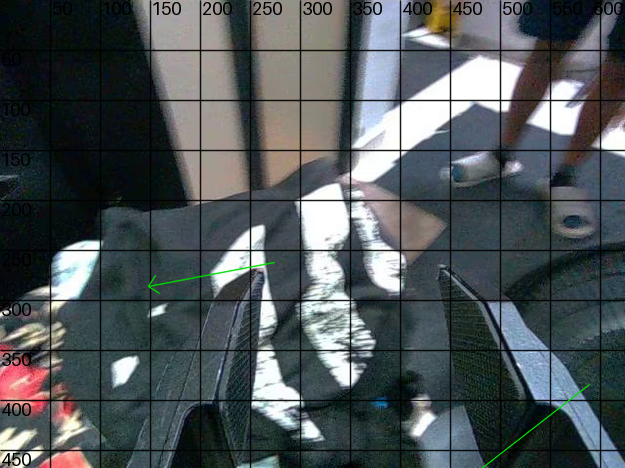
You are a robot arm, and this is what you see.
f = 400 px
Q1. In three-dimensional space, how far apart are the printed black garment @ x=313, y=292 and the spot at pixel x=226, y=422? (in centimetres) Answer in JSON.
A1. {"estimate_cm": 19.6}

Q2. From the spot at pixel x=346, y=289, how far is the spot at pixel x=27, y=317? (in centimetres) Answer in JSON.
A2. {"estimate_cm": 22.7}

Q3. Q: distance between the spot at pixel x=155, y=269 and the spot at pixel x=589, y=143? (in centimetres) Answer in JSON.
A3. {"estimate_cm": 109.7}

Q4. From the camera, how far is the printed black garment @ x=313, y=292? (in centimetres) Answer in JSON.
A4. {"estimate_cm": 26.5}

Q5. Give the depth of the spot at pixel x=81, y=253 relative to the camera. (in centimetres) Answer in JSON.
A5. {"estimate_cm": 33.0}

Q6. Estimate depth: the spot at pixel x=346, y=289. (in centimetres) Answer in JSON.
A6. {"estimate_cm": 27.0}

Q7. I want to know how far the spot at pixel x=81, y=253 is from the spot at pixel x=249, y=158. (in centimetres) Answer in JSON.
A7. {"estimate_cm": 64.3}

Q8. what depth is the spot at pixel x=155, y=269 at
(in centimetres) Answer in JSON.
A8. {"estimate_cm": 24.8}

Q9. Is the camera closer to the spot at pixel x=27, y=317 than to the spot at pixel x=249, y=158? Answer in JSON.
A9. {"estimate": true}

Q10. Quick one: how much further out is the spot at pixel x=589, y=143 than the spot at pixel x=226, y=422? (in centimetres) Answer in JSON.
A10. {"estimate_cm": 90.9}

